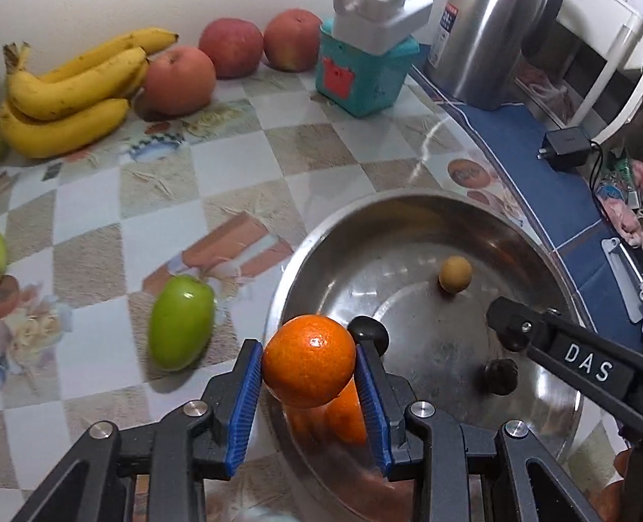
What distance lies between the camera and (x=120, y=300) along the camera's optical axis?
186 millimetres

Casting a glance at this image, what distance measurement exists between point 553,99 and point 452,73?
0.866 ft

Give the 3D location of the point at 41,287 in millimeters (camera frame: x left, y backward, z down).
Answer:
(214, -177, 20)

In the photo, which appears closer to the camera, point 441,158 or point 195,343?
point 195,343

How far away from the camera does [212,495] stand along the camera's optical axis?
0.141m

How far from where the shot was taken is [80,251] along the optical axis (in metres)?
0.195

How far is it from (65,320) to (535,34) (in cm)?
50.2

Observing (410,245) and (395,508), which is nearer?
(395,508)

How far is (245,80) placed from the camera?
0.317 meters

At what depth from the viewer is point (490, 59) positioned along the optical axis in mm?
311

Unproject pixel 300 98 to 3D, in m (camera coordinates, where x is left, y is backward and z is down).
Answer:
(0.021, -0.307, -0.171)

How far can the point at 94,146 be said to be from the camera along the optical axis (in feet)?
0.802

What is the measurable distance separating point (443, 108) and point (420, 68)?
0.109m

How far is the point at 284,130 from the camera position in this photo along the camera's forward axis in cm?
27.6

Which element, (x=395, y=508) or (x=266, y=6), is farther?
(x=266, y=6)

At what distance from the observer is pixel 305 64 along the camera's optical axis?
12.70 inches

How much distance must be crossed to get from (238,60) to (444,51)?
263 mm

